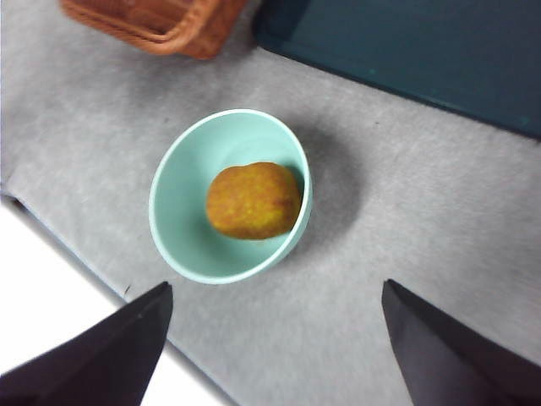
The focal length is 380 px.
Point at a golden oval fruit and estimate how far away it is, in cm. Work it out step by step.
Position in the image: (252, 202)
Edges: (254, 163), (254, 238)
Apparent size = 238 − 163 = 75 px
Actual size ≈ 5.3 cm
Depth = focal length × actual size / apparent size = 380 × 5.3 / 75 = 26.9 cm
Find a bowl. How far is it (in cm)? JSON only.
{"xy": [182, 245], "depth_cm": 28.1}
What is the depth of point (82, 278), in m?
0.354
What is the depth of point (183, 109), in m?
0.360
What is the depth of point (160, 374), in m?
0.300
